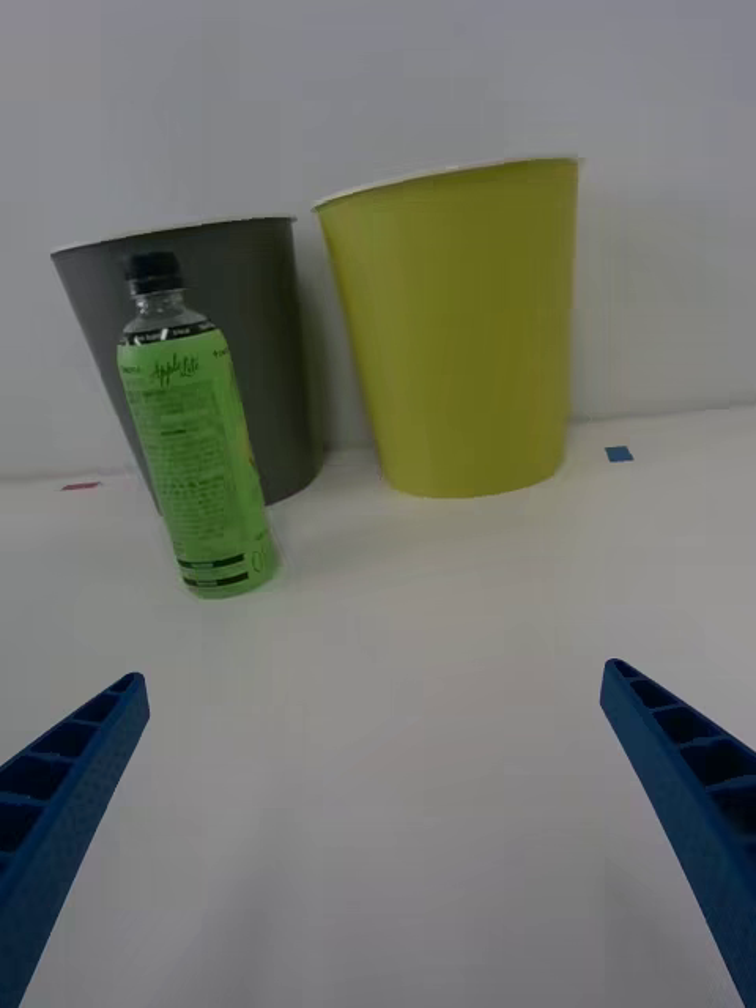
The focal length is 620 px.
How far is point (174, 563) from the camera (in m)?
0.46
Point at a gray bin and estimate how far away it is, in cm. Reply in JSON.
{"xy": [251, 281], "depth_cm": 46.8}
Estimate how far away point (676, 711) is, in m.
0.13
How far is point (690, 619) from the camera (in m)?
0.30
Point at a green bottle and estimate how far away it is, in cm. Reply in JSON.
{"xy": [180, 383], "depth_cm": 34.0}
